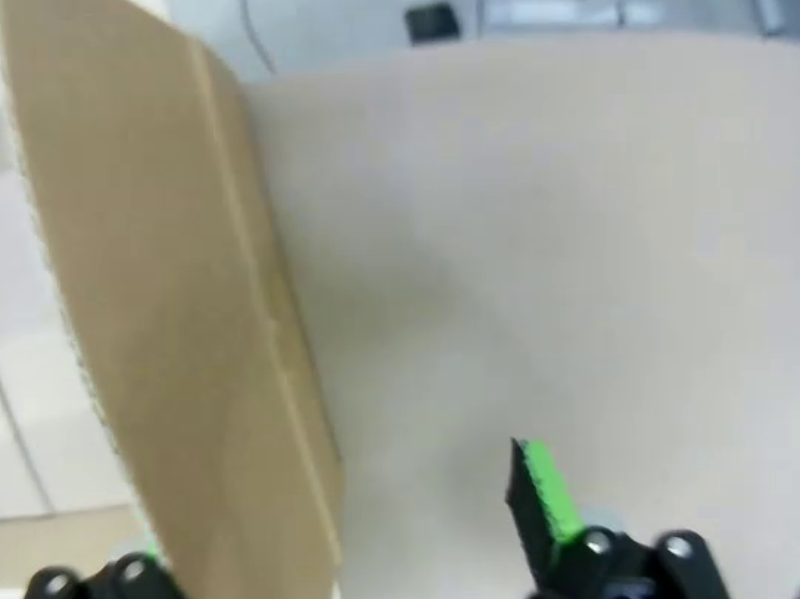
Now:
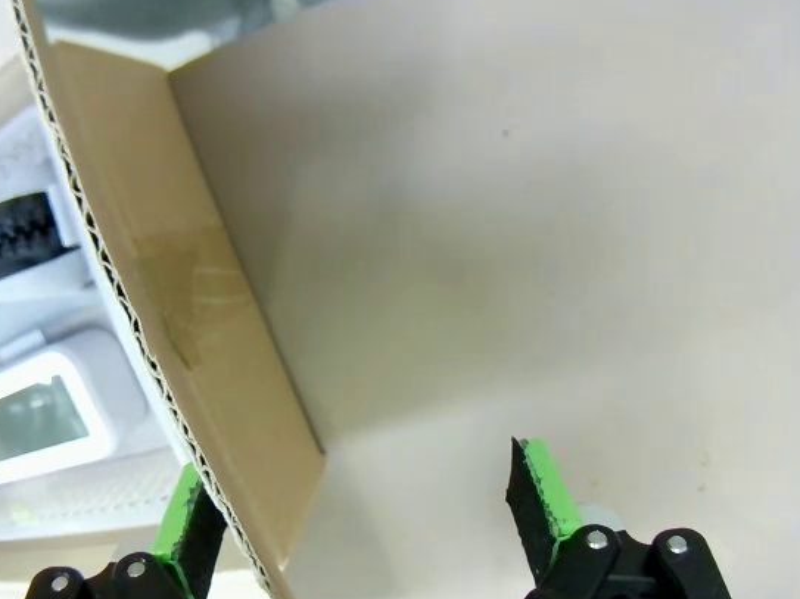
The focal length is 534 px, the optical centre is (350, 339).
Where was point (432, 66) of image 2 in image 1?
[486, 129]
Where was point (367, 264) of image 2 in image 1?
[409, 295]
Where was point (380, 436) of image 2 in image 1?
[399, 449]
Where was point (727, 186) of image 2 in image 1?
[702, 257]
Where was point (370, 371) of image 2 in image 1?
[398, 390]
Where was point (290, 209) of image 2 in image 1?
[345, 237]
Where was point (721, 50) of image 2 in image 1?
[713, 147]
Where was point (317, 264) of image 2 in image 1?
[363, 290]
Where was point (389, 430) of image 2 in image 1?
[408, 444]
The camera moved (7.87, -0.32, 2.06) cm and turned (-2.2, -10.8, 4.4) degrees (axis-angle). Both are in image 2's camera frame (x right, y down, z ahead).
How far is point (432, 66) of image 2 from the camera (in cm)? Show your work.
Same point in image 1: (486, 129)
Lens distortion: too large to triangulate
Depth ≈ 23.9 cm
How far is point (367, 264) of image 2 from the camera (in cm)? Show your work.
Same point in image 1: (409, 295)
Lens distortion: small
Corrected for the turn = (409, 295) rotated by (2.2, 10.8, -4.4) degrees = (510, 264)
Shift in x = 510 - 367 = 143 px
Pixels from centre = 510 - 350 = 160 px
Depth = (focal length × move right - pixels from centre × move ahead) / shift = (534 × 7.87 - 160 × 2.06) / 143 = (4202.58 - 329.6) / 143 = 3872.98 / 143 = 27.1 cm
